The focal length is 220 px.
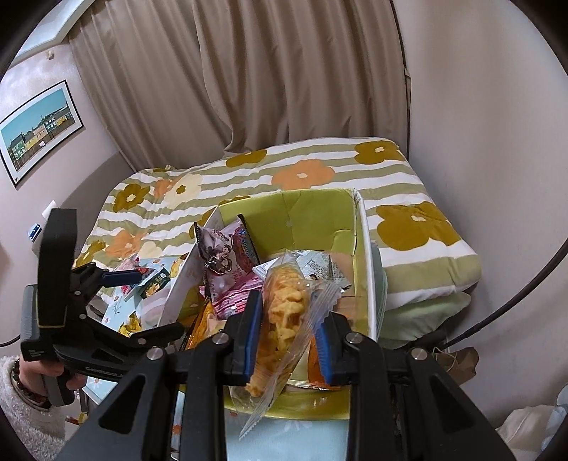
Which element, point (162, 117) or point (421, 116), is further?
point (162, 117)

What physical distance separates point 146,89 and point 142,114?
20.5cm

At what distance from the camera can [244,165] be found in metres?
1.148

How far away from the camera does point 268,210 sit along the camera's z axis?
372mm

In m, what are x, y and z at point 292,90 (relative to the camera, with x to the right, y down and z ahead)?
(0.045, -0.880, 1.072)

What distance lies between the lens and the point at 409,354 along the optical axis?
0.228 feet

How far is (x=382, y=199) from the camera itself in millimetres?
704

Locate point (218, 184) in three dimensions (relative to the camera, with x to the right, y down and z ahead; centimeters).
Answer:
(-34.1, -28.6, 106.6)

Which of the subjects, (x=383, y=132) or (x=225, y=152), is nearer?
(x=383, y=132)

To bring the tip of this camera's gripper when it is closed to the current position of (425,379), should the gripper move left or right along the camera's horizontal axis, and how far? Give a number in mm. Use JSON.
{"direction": "right", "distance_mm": 49}

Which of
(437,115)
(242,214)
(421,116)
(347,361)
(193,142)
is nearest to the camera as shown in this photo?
(347,361)

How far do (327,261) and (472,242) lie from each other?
67.7cm

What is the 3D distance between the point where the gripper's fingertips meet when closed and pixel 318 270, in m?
0.180

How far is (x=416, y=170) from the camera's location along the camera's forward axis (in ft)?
3.485

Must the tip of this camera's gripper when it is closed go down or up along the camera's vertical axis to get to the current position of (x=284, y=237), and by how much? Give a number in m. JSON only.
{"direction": "up", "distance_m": 0.042}

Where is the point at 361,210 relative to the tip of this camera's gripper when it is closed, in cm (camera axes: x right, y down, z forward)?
(10.3, -7.7, 15.4)

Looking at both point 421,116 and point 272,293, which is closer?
point 272,293

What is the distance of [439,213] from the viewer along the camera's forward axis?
0.563 meters

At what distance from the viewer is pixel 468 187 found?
590 mm

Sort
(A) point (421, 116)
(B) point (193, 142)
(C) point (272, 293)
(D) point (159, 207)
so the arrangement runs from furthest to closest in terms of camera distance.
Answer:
(B) point (193, 142), (D) point (159, 207), (A) point (421, 116), (C) point (272, 293)

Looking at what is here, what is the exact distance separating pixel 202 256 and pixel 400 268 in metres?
0.442

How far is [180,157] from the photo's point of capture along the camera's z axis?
4.763 feet

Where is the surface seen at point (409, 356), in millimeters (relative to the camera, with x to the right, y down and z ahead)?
(50, 46, 68)

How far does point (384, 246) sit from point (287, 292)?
502mm

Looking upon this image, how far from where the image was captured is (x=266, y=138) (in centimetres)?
131.6

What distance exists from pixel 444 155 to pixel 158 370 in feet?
3.601

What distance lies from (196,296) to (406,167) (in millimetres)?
929
